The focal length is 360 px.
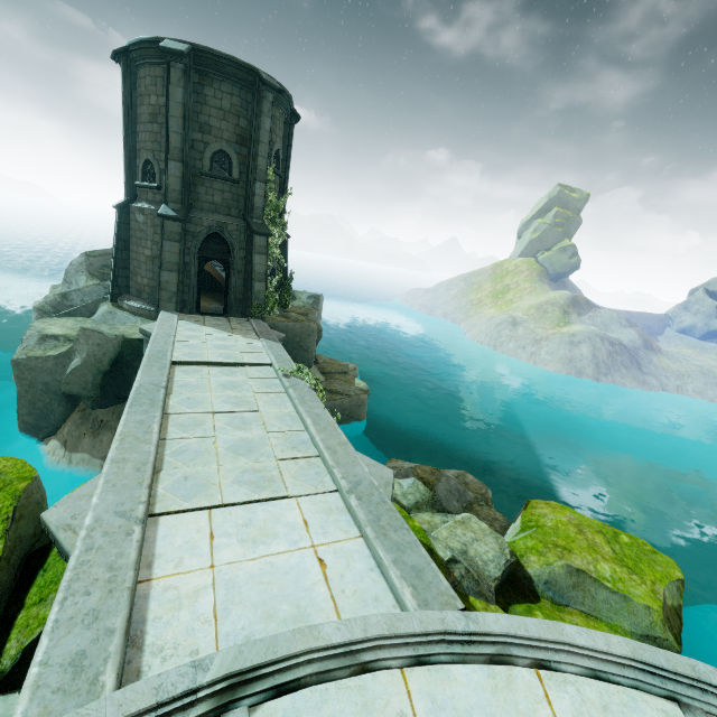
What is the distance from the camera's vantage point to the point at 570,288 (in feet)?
206

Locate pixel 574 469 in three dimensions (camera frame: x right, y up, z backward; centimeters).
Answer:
(1800, -930, -2992)

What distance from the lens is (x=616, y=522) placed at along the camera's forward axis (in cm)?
2692

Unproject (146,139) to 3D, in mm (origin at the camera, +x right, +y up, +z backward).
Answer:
(-8522, 8792, -14391)

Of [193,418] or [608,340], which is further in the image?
[608,340]

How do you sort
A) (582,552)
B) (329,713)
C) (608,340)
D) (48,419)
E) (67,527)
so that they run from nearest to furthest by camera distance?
1. (329,713)
2. (67,527)
3. (582,552)
4. (48,419)
5. (608,340)

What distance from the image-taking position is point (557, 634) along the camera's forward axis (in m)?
4.04

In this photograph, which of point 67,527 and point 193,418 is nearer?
point 67,527

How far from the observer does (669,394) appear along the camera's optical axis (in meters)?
37.9

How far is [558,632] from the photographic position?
13.4ft

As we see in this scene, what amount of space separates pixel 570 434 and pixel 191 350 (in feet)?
111

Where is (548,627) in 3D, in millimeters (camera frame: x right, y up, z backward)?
(2173, -3083, -4102)

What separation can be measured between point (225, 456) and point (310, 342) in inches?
428

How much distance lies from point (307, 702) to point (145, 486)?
3.52 meters

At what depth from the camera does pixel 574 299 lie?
46.9 metres

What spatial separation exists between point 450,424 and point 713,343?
51.0 m

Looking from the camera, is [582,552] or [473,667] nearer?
[473,667]

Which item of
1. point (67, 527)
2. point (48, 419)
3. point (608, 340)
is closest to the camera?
point (67, 527)

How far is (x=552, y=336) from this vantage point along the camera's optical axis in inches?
1638

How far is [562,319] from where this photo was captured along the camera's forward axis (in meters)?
44.9

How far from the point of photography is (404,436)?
108ft

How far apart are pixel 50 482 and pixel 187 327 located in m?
6.86

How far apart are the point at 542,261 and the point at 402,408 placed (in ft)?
135
